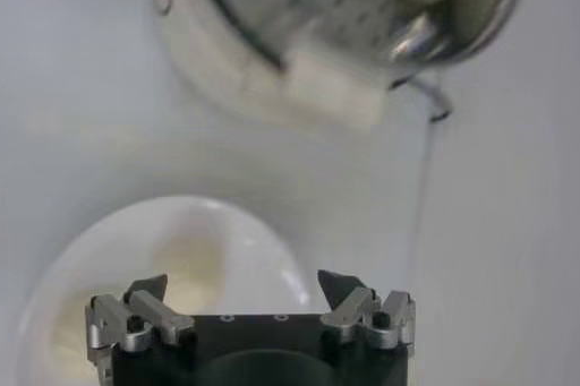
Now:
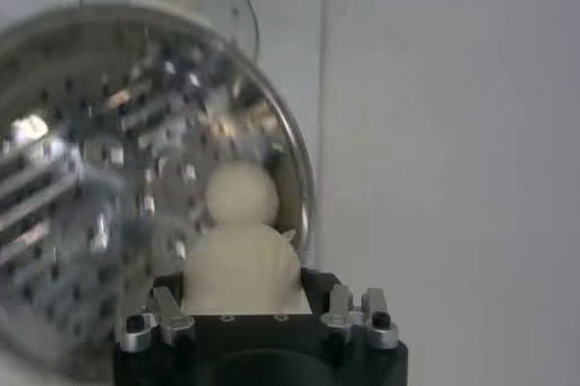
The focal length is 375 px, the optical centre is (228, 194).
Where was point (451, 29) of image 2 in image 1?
out of view
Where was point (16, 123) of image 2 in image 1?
out of view
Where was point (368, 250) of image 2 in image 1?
[511, 83]
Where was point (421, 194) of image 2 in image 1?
out of view
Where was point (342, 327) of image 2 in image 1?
on the gripper
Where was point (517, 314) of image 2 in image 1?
out of view
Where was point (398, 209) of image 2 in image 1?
[564, 32]
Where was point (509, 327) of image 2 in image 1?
out of view
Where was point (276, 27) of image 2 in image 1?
out of view
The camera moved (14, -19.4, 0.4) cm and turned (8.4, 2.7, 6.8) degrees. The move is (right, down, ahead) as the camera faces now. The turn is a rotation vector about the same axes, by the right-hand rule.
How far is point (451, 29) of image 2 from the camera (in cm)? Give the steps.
In image 1: out of view, so can't triangulate
Depth by eye ≈ 47.3 cm
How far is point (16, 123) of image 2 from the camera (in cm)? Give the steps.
In image 1: out of view, so can't triangulate
Depth by eye ≈ 32.2 cm
